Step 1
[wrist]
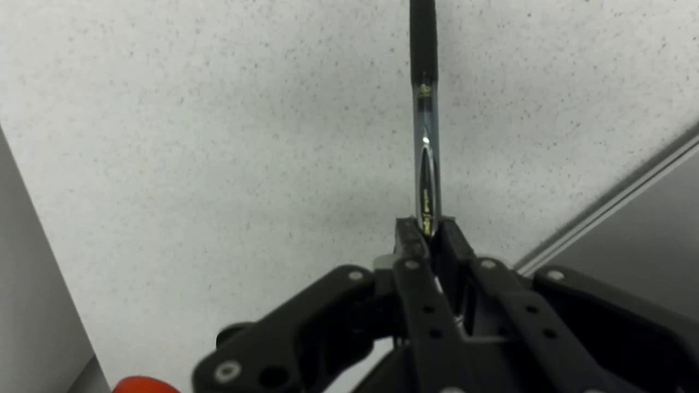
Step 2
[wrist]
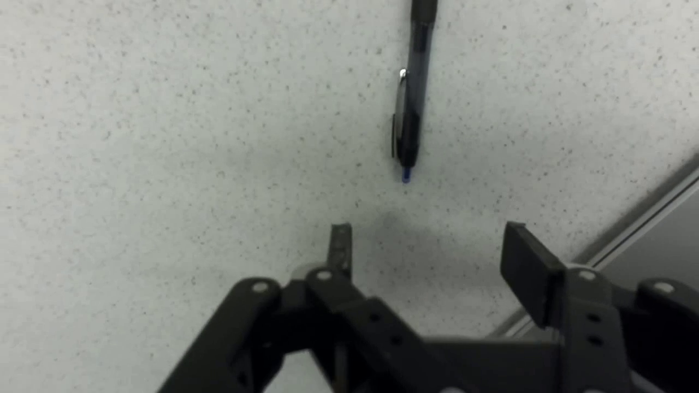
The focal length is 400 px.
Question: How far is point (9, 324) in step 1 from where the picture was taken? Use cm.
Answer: 40.4

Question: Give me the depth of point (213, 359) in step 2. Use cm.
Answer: 8.8

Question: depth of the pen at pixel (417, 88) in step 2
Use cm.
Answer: 19.9

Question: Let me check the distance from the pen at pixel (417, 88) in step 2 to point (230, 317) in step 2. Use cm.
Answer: 14.4

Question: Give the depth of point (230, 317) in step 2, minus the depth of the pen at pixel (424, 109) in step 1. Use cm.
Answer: -6.7

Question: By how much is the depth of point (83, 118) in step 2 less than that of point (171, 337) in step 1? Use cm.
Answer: 17.8

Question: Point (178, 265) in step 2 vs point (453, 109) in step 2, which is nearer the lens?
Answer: point (453, 109) in step 2

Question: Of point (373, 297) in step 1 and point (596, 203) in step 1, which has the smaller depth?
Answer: point (373, 297) in step 1

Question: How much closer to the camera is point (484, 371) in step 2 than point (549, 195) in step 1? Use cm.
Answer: 18.7

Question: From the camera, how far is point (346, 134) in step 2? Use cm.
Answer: 21.5

